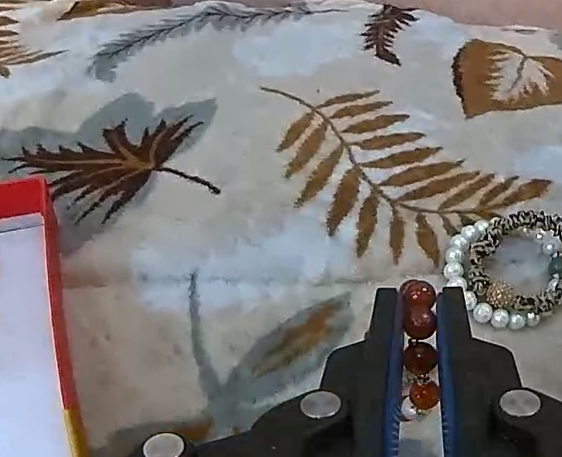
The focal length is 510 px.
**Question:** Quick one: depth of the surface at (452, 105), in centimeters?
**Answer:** 34.1 centimeters or so.

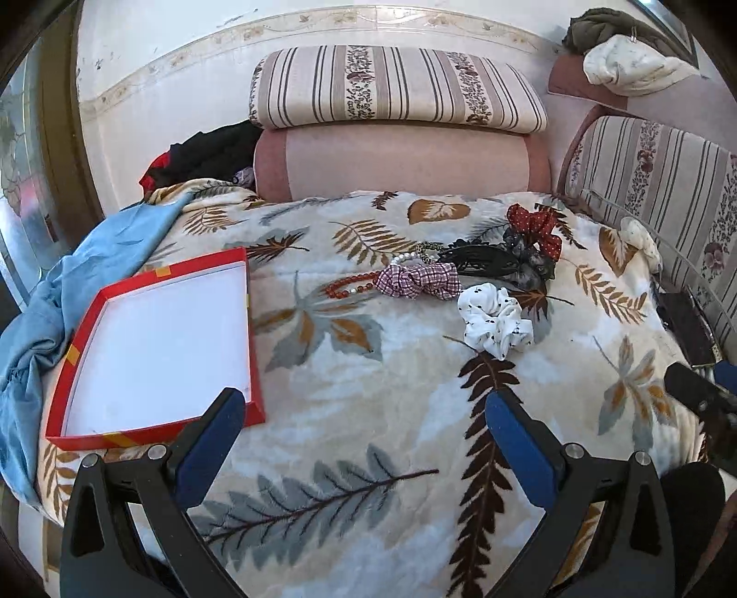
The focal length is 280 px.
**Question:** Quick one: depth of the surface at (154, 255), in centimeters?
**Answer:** 43.2 centimeters or so.

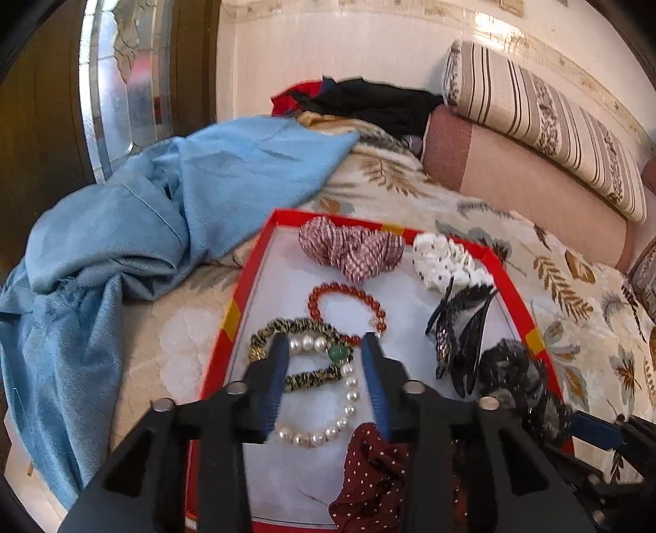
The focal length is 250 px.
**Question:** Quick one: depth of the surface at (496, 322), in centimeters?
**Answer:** 21.3 centimeters or so.

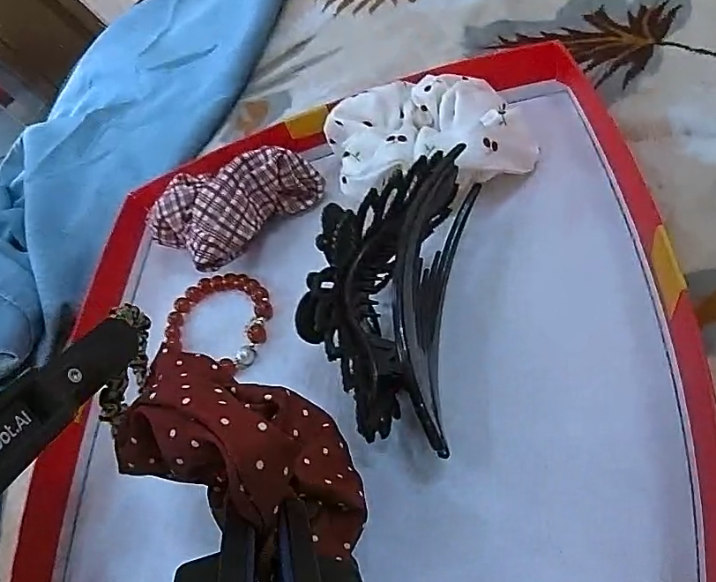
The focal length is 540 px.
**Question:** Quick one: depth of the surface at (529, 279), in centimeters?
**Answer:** 19.1 centimeters or so.

